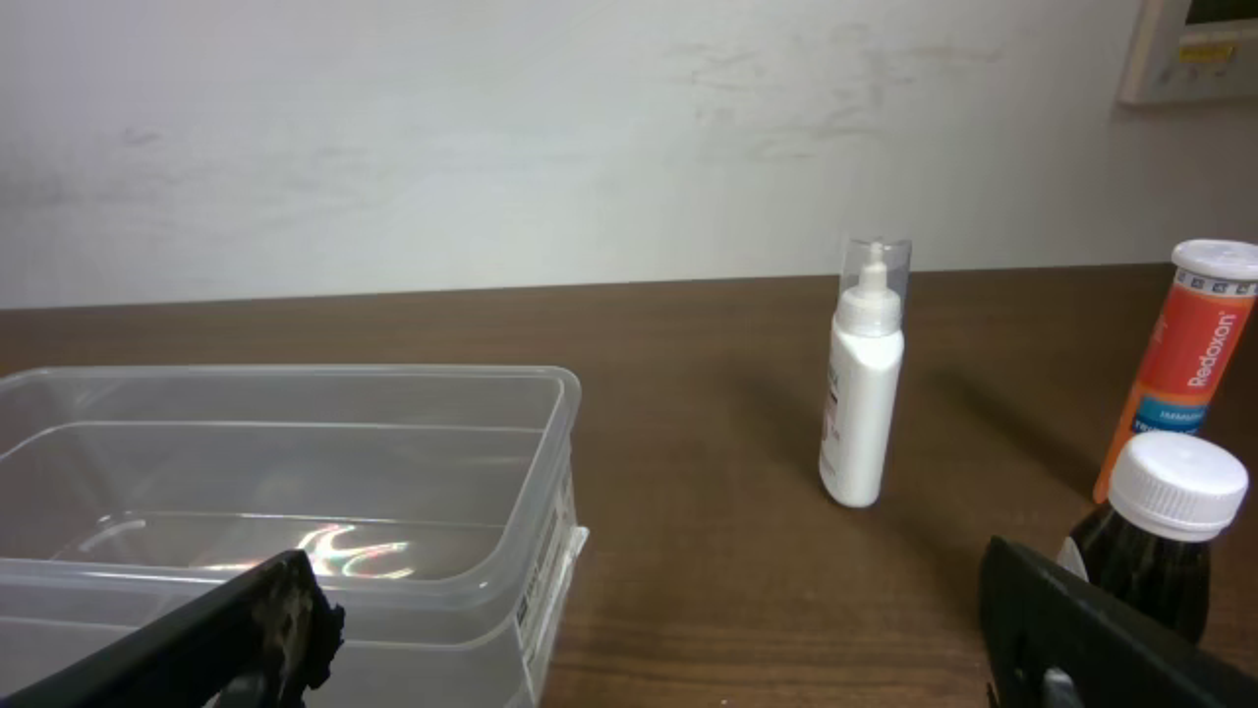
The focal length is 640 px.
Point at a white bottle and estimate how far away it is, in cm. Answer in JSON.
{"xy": [867, 337], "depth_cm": 29.3}
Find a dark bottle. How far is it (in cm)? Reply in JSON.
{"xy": [1137, 547], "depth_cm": 19.9}
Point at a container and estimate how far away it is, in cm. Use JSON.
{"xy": [181, 471], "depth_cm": 35.4}
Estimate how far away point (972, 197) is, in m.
0.59
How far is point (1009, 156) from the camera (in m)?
0.57
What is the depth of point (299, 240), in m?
0.66
